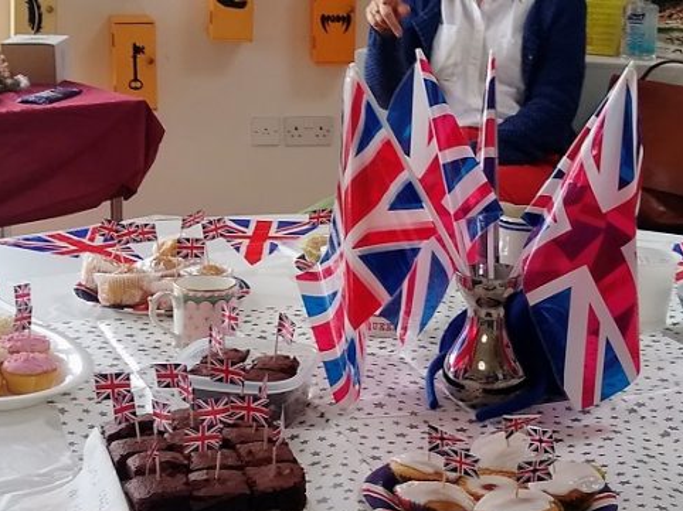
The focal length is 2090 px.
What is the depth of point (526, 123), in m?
4.214
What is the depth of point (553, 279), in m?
2.092
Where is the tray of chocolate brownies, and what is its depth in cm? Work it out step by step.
Position in the image: (207, 483)
Opposite edges: (111, 463), (305, 497)
Apparent size = √((305 − 111)² + (497 − 463)²) = 197 px
Actual size ≈ 17.0 cm
Distance from the camera = focal length × actual size / apparent size = 2090 × 17.0 / 197 = 180.4 cm
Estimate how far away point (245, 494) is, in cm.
179.1
